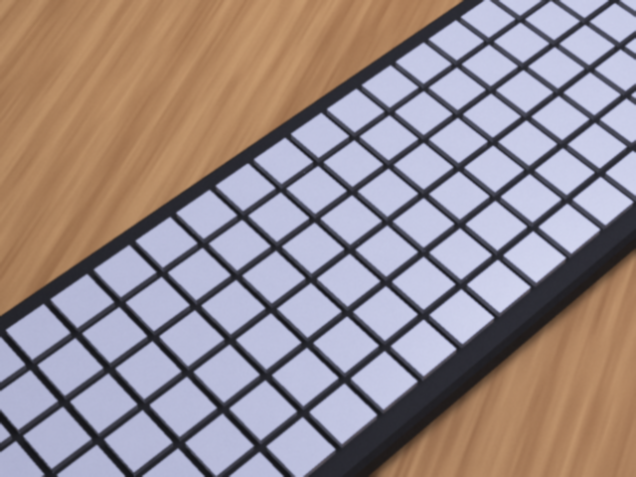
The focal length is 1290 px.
**Question:** Depth to the spot at (522, 302), please.
Options: 46.2 centimeters | 134.6 centimeters | 78.9 centimeters
**Answer:** 46.2 centimeters

**Question:** Is the spot at (126, 336) or is the spot at (372, 20) the farther one from the camera?
Options: the spot at (372, 20) | the spot at (126, 336)
**Answer:** the spot at (372, 20)

**Question:** depth of the spot at (479, 229)
Options: 95.4 centimeters | 47.7 centimeters
**Answer:** 47.7 centimeters

**Question:** From the camera, how far is the spot at (109, 391)?
Options: 15.6 centimeters | 43.8 centimeters | 22.0 centimeters | 31.0 centimeters
**Answer:** 43.8 centimeters

**Question:** dist the spot at (522, 302) to the spot at (39, 457)?
Options: 38.4 centimeters | 84.0 centimeters | 17.6 centimeters
**Answer:** 17.6 centimeters

**Question:** Checking: how far is the spot at (309, 194) from my camera right now?
Options: 85.4 centimeters | 48.7 centimeters | 27.7 centimeters
**Answer:** 48.7 centimeters

**Question:** The spot at (39, 457): more than 20 centimeters from the lens or not?
Options: Yes | No
**Answer:** Yes

